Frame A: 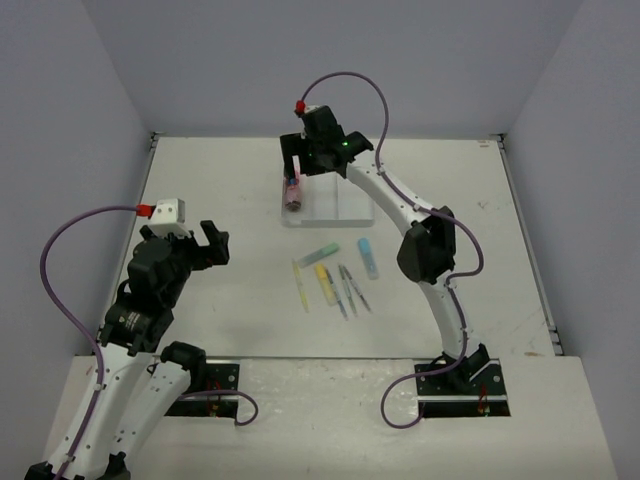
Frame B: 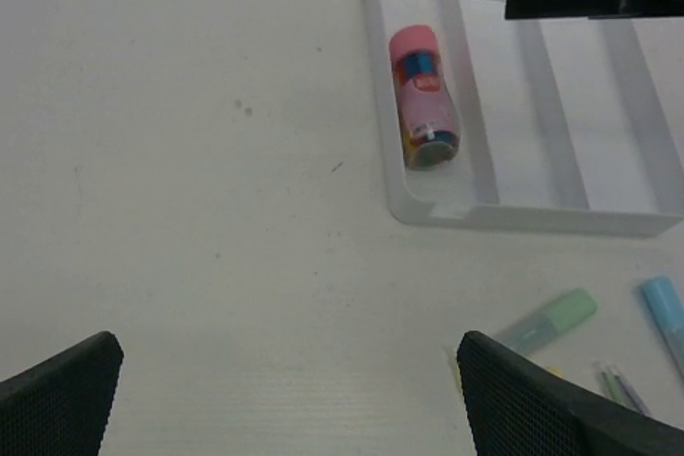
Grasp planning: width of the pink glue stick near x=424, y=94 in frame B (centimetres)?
I'd put it at 4.0 centimetres.
